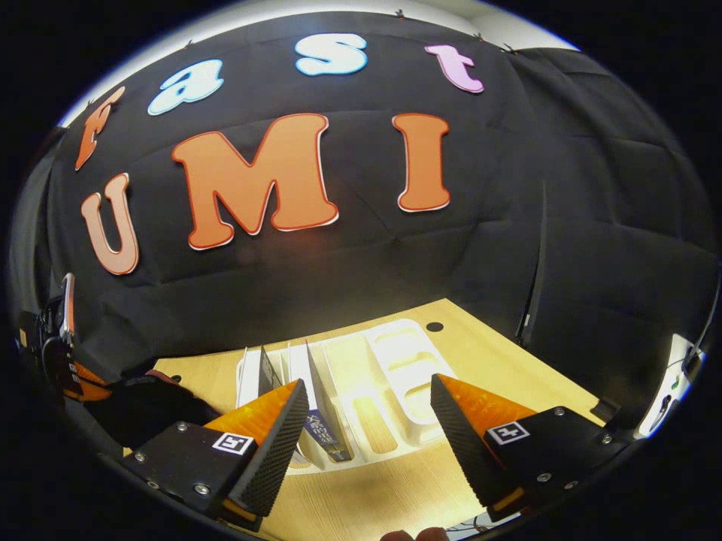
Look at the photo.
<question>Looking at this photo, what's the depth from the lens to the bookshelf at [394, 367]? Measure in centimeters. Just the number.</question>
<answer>37.4</answer>
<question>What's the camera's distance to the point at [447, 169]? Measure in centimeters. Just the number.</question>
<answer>57.0</answer>
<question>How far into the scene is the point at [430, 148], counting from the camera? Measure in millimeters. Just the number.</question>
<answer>527</answer>
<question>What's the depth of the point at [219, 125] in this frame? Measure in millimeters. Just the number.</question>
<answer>365</answer>
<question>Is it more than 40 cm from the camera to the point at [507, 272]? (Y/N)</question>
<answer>Y</answer>
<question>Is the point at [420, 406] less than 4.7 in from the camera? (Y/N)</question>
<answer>N</answer>
